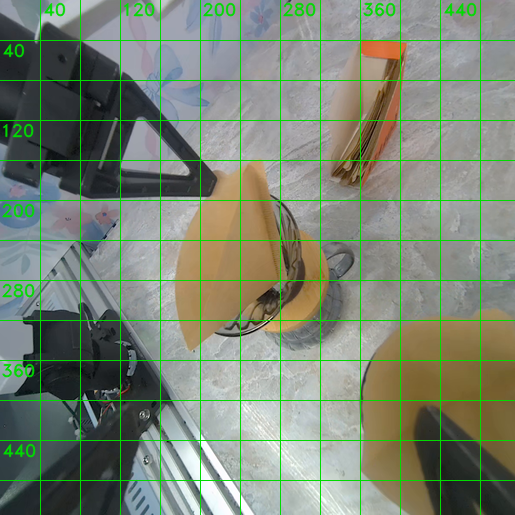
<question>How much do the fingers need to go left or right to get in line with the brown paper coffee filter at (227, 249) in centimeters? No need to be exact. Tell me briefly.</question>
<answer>Should be 3 centimeters left.</answer>
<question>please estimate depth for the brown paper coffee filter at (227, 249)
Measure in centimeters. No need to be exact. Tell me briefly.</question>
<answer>Somewhere near 18 centimeters.</answer>
